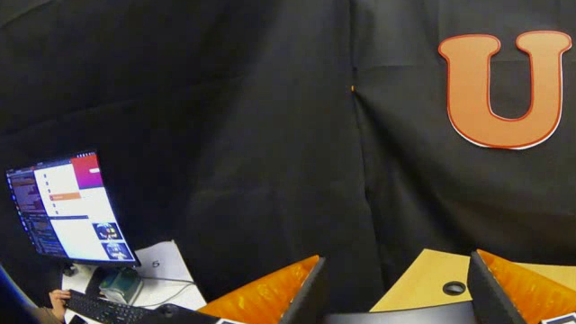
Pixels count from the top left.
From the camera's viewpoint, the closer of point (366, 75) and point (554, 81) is point (554, 81).
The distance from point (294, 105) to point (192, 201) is 437 mm.
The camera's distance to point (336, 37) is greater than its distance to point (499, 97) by 284 mm.
